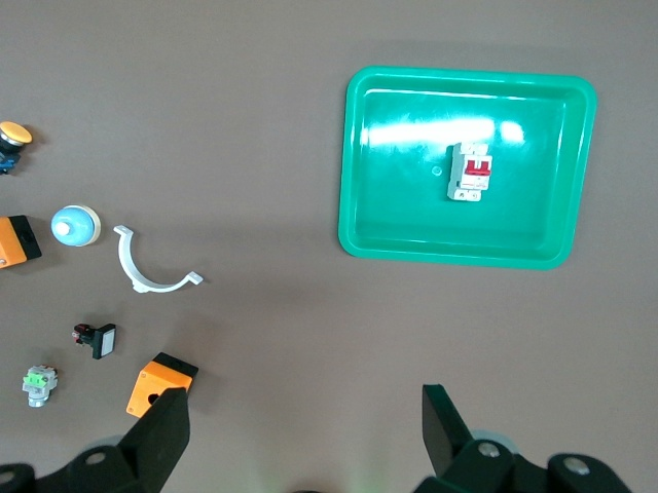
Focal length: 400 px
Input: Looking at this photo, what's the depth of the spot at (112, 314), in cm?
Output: 65.1 centimetres.
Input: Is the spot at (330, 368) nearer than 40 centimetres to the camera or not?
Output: No.
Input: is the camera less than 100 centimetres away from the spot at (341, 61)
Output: Yes.
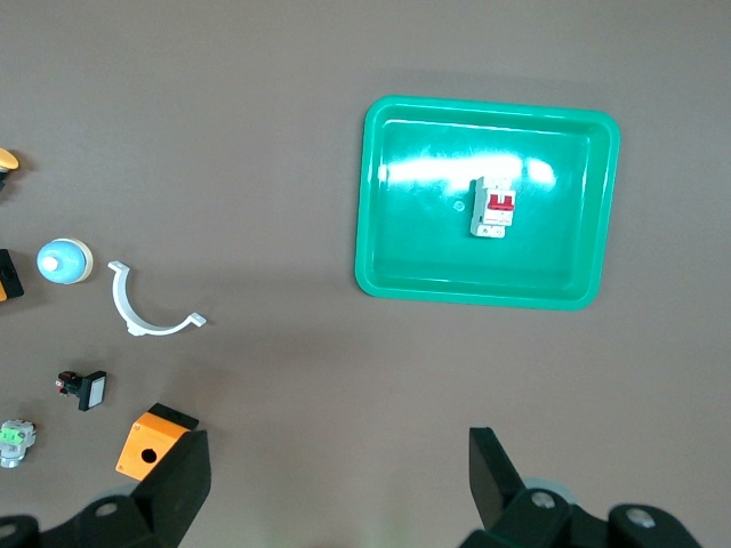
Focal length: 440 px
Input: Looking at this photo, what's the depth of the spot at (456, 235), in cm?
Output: 61.4 centimetres.
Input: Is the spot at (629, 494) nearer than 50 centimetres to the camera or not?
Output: No.
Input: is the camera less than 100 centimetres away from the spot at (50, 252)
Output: Yes.
